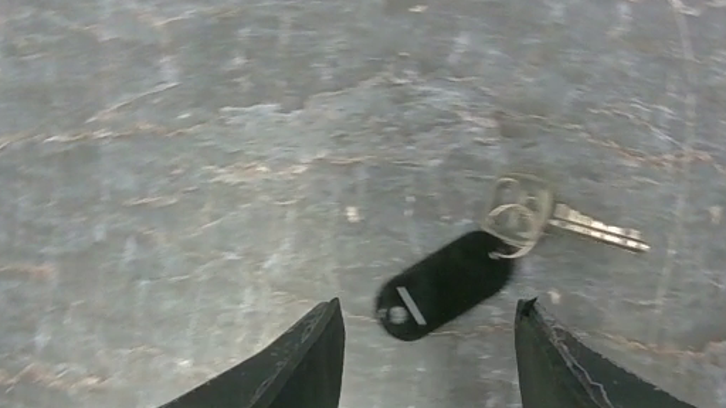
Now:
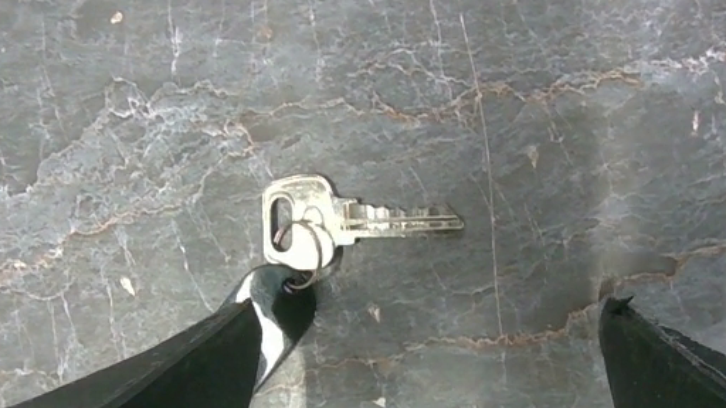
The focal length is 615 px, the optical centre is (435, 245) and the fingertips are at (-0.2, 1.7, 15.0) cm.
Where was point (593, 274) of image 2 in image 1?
out of view
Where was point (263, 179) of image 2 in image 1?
[497, 165]
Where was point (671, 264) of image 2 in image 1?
out of view
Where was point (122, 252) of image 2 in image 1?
[357, 186]
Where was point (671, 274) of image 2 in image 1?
out of view
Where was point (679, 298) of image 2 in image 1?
out of view
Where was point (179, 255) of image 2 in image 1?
[405, 203]
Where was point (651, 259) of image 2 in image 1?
out of view
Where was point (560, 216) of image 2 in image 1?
[724, 265]
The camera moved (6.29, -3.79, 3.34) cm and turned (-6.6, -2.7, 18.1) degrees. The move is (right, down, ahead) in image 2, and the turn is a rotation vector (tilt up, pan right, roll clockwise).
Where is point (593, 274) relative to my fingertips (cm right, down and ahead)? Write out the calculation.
Match in image 1: out of view, so can't triangulate
Depth by eye ≈ 15.3 cm
Right of the camera = (x - centre x) × depth / focal length = (593 - 435) × 15.3 / 615 = 3.9 cm
Down from the camera = (y - centre y) × depth / focal length = (274 - 245) × 15.3 / 615 = 0.7 cm
Offset = (right, down, depth) - fingertips = (3.9, 0.7, 15.3) - (-0.2, 1.7, 15.0) = (4.1, -1.0, 0.3) cm
Would closing now pinch that exact spot? maybe
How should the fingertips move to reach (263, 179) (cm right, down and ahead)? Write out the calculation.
Match in image 1: (497, 165)
Lens distortion: small
Without the rotation = (497, 165) rotated by (6.6, 2.7, -18.1) degrees = (488, 72)
Disparity in x = 488 - 263 = 225 px
Pixels from centre = 488 - 435 = 53 px
Depth = (focal length × move right - pixels from centre × move ahead) / disparity = (615 × 6.29 - 53 × 3.34) / 225 = (3868.35 - 177.02) / 225 = 3691.33 / 225 = 16.4 cm
Right of the camera = (x - centre x) × depth / focal length = (263 - 435) × 16.4 / 615 = -4.6 cm
Down from the camera = (y - centre y) × depth / focal length = (179 - 245) × 16.4 / 615 = -1.8 cm
Offset = (right, down, depth) - fingertips = (-4.6, -1.8, 16.4) - (-0.2, 1.7, 15.0) = (-4.4, -3.5, 1.4) cm
Would closing now pinch that exact spot? no
